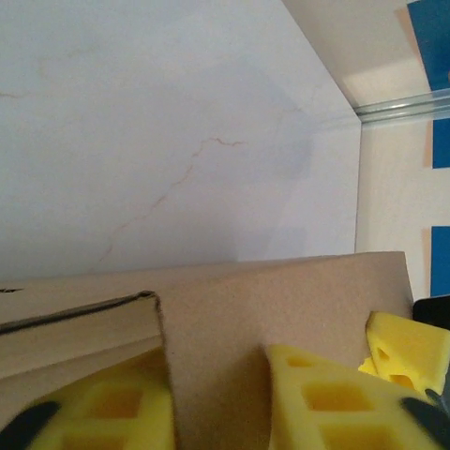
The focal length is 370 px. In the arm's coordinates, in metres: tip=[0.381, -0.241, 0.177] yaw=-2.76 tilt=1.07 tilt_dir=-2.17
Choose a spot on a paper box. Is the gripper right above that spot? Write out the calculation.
Paper box: at (279, 300)
Going straight down, the gripper lands at: (229, 361)
Gap right in the image ≈ 0.025 m
Gap up in the image ≈ 0.013 m
Image right, in the arm's axes = (cos(yaw), sin(yaw)) = (cos(-2.76), sin(-2.76)) = (-0.928, -0.372)
Image up, in the arm's axes = (-sin(yaw), cos(yaw)) = (0.372, -0.928)
Move = gap right · image right + gap up · image up = 0.025 · (-0.928, -0.372) + 0.013 · (0.372, -0.928) = (-0.018, -0.021) m
New position = tip + move = (0.381, -0.241) + (-0.018, -0.021) = (0.363, -0.262) m
Distance to move = √((-0.018)² + (-0.021)²) = 0.028 m
Lined up (within 0.02 m)? 0.028 ≥ 0.02, so no
